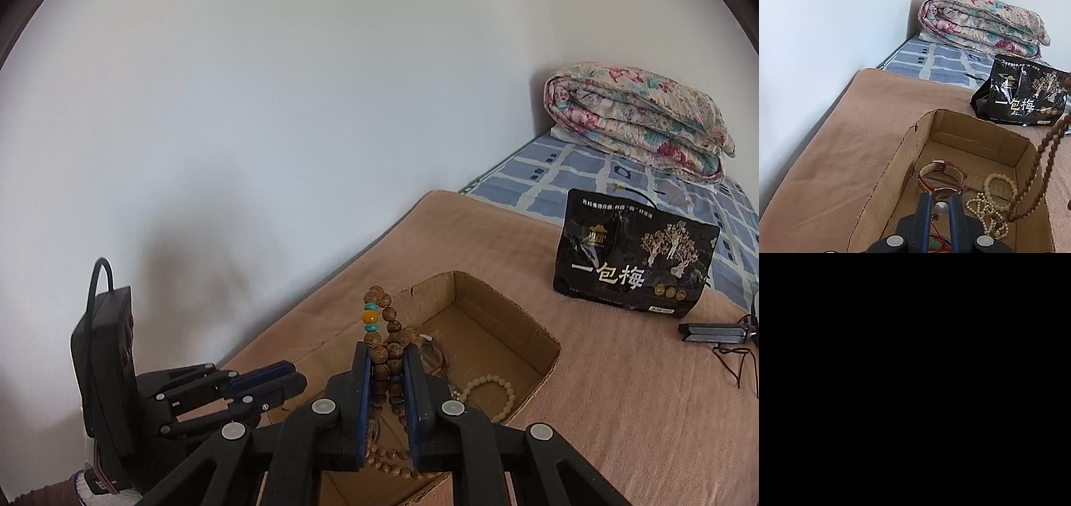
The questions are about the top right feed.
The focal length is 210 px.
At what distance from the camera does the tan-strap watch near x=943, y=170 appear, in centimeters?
27.9
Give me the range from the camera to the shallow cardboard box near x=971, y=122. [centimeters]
31.3
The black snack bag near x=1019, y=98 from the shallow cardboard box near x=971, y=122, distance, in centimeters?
18.1
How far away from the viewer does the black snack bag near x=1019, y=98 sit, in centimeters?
41.4
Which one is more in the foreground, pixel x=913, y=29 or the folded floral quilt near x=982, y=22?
folded floral quilt near x=982, y=22
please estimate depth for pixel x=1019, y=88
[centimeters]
40.5
